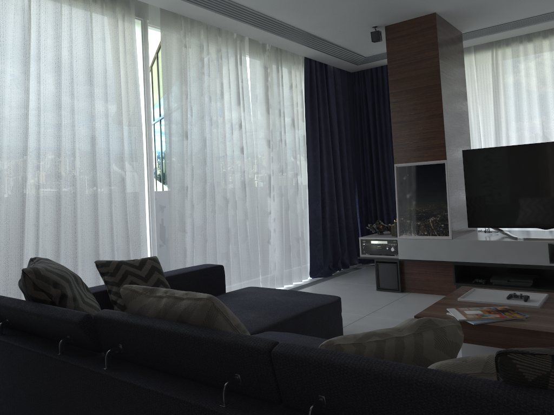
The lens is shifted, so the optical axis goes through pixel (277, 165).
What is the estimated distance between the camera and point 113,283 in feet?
8.76

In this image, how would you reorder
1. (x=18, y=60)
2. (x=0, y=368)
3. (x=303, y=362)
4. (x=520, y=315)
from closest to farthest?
(x=303, y=362) < (x=0, y=368) < (x=520, y=315) < (x=18, y=60)

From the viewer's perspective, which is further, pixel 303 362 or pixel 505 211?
pixel 505 211

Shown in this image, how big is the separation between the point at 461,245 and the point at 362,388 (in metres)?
3.35

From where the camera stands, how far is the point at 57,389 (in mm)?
1744

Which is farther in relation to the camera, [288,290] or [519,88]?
[519,88]

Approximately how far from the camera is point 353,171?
6383mm

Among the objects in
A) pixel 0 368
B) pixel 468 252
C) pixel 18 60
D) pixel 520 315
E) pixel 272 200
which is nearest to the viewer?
pixel 0 368

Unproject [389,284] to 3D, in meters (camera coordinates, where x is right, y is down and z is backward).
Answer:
(1.07, 1.13, -4.52)

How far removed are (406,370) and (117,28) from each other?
132 inches

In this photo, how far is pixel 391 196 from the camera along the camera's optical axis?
609cm

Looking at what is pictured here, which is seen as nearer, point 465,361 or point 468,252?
point 465,361

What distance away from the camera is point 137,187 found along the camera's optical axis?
12.2 feet

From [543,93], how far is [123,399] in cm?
512

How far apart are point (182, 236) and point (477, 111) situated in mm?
3703

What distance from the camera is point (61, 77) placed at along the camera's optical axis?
3255mm

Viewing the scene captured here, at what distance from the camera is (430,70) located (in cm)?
436

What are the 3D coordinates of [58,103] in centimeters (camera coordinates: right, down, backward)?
(-147, -41, -322)

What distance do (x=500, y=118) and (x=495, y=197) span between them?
1606mm

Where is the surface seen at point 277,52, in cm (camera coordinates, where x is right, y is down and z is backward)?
(1, -122, -518)

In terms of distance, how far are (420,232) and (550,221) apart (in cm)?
105

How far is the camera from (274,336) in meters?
2.33

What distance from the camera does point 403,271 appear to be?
14.7ft
